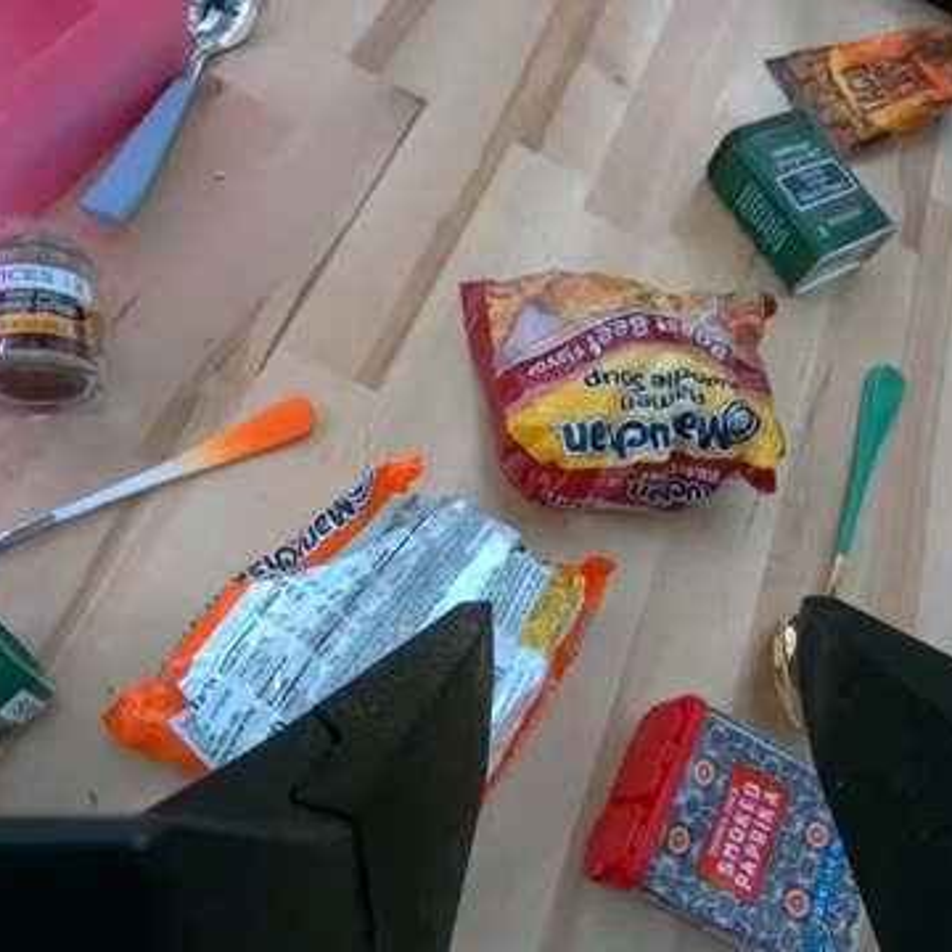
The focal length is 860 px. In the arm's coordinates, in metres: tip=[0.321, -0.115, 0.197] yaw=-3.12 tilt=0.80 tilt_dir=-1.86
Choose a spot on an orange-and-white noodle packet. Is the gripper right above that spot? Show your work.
Orange-and-white noodle packet: pixel (400, 554)
Spot straight below the gripper: (420, 768)
Error right in the picture ≈ -0.016 m
Error up in the picture ≈ 0.065 m
Picture right, in the arm's axes = (cos(yaw), sin(yaw)) = (cos(-3.12), sin(-3.12)) = (-1.000, -0.022)
Picture up, in the arm's axes = (-sin(yaw), cos(yaw)) = (0.022, -1.000)
Move = error right · picture right + error up · picture up = -0.016 · (-1.000, -0.022) + 0.065 · (0.022, -1.000) = (0.017, -0.065) m
New position = tip + move = (0.321, -0.115) + (0.017, -0.065) = (0.338, -0.180) m
Length of the move = √(0.017² + (-0.065)²) = 0.067 m
Lined up (within 0.02 m)? 0.067 ≥ 0.02, so no
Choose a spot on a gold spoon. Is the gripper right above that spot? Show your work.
Gold spoon: pixel (884, 384)
Spot straight below the gripper: (420, 768)
Error right in the picture ≈ 0.215 m
Error up in the picture ≈ 0.183 m
Picture right, in the arm's axes = (cos(yaw), sin(yaw)) = (cos(-3.12), sin(-3.12)) = (-1.000, -0.022)
Picture up, in the arm's axes = (-sin(yaw), cos(yaw)) = (0.022, -1.000)
Move = error right · picture right + error up · picture up = 0.215 · (-1.000, -0.022) + 0.183 · (0.022, -1.000) = (-0.211, -0.188) m
New position = tip + move = (0.321, -0.115) + (-0.211, -0.188) = (0.110, -0.303) m
Length of the move = √((-0.211)² + (-0.188)²) = 0.283 m
Lined up (within 0.02 m)? 0.283 ≥ 0.02, so no
